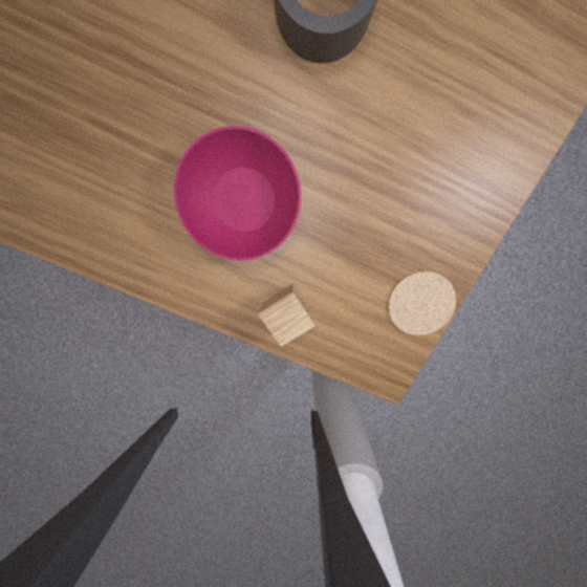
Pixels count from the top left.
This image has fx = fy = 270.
the coaster located at (421, 303) sideways distance from gripper (inches; use signs: + is left) = -8
move to the bowl located at (237, 193) in tool frame (inches; use signs: + is left and down and forward) = [2, -6, 8]
wrist-cam fingertip alignment to the point at (5, 113) (inches; positive means left and down) = [12, -9]
